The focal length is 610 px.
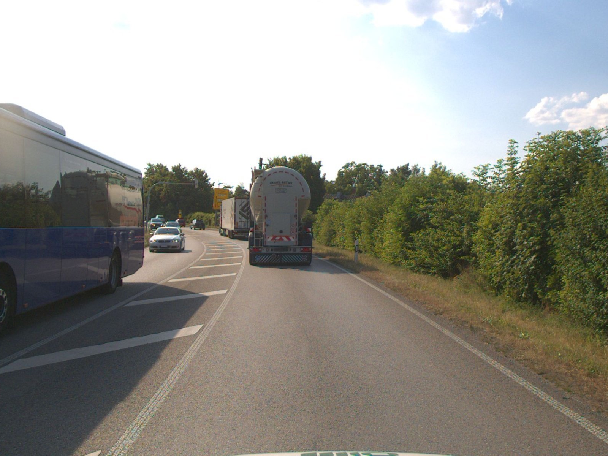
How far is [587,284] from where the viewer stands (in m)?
9.72

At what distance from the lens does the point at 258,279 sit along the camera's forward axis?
1796cm

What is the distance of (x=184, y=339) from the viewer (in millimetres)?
8270

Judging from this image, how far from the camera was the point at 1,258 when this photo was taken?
25.6 feet

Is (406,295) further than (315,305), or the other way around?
(406,295)

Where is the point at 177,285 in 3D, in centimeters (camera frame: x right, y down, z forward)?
(-332, 143, 1616)

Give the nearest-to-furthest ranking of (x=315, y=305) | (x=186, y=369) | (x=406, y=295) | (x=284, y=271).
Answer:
(x=186, y=369) → (x=315, y=305) → (x=406, y=295) → (x=284, y=271)

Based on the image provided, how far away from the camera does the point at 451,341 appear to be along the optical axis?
27.3ft

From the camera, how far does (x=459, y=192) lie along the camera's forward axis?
19292 mm

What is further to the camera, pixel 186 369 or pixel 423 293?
pixel 423 293

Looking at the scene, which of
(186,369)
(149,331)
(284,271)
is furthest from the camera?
(284,271)

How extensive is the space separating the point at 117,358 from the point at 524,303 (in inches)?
336

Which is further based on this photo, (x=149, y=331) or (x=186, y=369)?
(x=149, y=331)

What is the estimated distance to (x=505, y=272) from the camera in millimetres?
13709

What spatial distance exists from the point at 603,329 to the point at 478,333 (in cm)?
183

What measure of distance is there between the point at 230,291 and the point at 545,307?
22.8ft

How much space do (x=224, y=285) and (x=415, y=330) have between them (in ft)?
26.2

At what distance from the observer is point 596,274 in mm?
9268

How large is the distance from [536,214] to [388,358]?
6689 mm

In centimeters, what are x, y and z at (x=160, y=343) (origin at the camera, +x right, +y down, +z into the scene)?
(-189, 144, 810)

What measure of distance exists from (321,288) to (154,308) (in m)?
4.99

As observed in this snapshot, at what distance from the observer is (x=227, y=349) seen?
7.69 metres

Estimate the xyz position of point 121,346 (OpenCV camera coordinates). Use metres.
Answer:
(-2.33, 1.44, 7.87)
